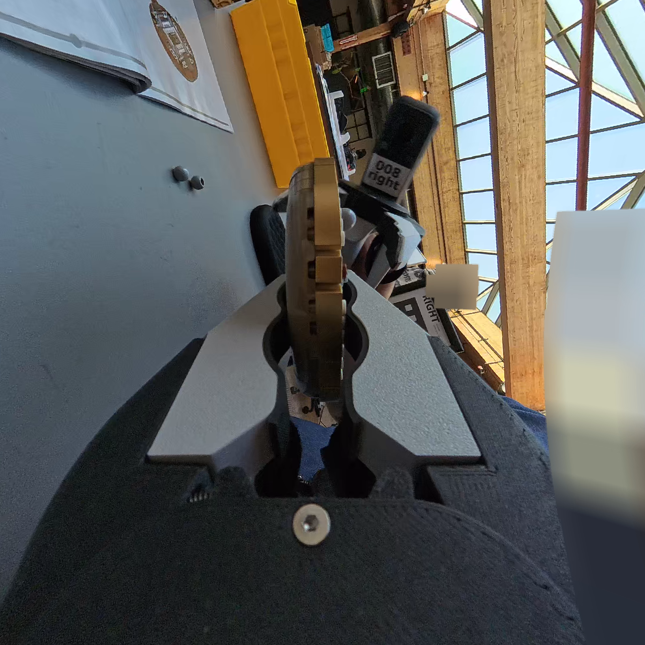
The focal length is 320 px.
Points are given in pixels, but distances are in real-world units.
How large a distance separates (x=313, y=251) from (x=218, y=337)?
1.52 inches

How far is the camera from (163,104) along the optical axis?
0.689ft

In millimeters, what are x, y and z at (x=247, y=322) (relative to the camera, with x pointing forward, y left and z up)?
(101, 24, 0)

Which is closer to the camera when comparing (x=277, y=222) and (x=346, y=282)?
(x=346, y=282)

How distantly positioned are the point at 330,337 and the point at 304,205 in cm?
4.3

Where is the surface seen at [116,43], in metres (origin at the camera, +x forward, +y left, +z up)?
(0.147, 0.102, 0.138)

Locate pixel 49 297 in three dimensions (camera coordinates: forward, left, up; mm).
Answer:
(111, 97, 9)

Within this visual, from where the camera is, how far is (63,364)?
0.370 feet

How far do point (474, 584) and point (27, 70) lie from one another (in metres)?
0.20

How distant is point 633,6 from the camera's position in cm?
406.2

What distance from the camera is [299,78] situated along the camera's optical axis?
0.48 m

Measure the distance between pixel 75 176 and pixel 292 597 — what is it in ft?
0.54

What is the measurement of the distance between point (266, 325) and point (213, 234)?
0.19 metres

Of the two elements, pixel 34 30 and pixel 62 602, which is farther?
pixel 34 30

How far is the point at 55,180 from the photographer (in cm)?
12.0

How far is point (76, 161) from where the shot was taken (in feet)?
0.43

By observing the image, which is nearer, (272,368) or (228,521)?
(228,521)

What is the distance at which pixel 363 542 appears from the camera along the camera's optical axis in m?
0.05

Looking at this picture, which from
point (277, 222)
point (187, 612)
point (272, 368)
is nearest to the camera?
point (187, 612)

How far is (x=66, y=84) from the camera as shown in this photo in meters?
0.13

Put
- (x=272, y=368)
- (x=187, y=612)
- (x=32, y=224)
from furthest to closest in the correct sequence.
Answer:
(x=32, y=224) → (x=272, y=368) → (x=187, y=612)

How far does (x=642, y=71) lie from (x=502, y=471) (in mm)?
7611

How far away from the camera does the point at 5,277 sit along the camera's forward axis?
0.322 ft
